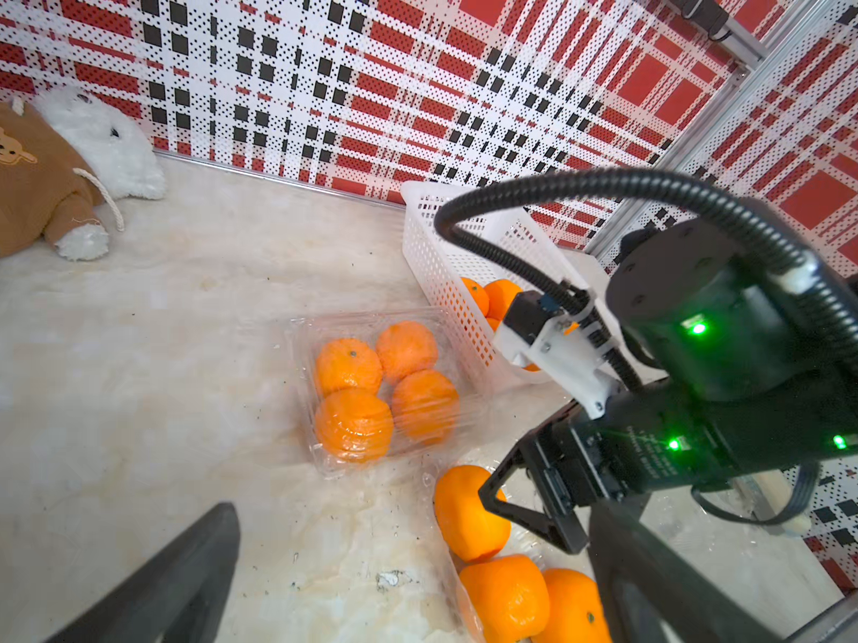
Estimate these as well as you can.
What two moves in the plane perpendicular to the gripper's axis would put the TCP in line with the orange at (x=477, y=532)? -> 2.2 inches to the right, 8.0 inches down
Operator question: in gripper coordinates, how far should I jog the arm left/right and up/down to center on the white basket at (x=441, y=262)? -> 1.5 inches to the right, 2.6 inches down
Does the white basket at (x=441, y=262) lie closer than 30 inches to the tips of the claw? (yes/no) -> Yes
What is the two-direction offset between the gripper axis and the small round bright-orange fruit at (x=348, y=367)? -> 2.5 inches to the left, 4.6 inches down
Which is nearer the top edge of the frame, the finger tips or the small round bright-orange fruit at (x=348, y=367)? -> The small round bright-orange fruit at (x=348, y=367)
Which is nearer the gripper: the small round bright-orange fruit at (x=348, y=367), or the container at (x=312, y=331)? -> The small round bright-orange fruit
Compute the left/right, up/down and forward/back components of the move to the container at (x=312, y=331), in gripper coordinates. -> 4.8 inches to the left, 5.0 inches down, 12.8 inches forward
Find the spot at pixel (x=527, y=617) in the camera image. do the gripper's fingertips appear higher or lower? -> Higher
